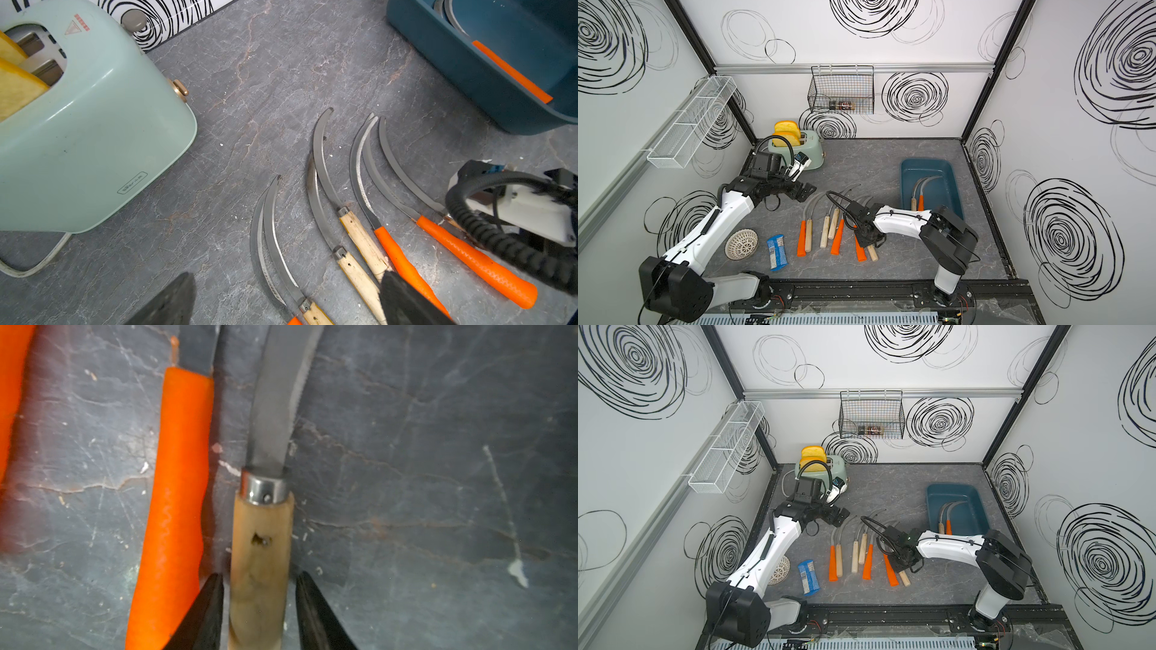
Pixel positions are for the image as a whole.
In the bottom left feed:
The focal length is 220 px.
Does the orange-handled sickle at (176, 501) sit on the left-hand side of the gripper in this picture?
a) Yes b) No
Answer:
a)
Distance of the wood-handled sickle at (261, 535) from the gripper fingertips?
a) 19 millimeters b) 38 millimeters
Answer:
b)
